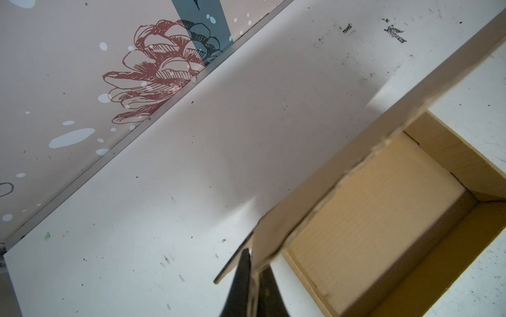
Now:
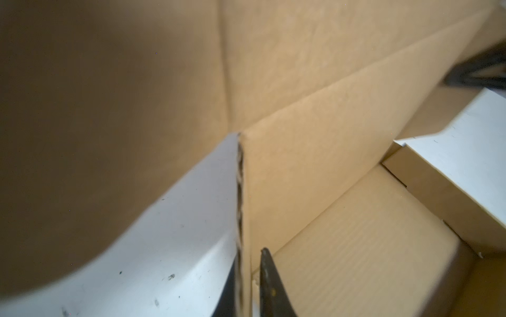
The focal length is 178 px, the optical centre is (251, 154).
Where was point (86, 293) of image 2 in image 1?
[174, 249]
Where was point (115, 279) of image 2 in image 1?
[190, 241]
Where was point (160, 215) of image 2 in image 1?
[210, 199]
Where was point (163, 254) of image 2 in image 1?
[216, 226]
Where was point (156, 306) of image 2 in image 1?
[217, 258]
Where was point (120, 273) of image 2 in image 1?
[191, 237]
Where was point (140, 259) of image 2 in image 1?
[202, 229]
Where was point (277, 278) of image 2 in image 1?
on the gripper
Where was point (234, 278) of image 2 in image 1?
on the gripper
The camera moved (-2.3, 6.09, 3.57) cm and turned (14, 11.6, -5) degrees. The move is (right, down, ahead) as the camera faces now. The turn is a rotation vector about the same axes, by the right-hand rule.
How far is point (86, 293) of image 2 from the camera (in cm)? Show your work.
Same point in image 1: (174, 249)
Lens distortion: small, but non-square pixels can throw off triangulation
Depth ≈ 18.4 cm
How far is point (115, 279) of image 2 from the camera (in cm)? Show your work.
Same point in image 1: (190, 241)
Lens distortion: small, but non-square pixels can throw off triangulation
Depth ≈ 19.2 cm
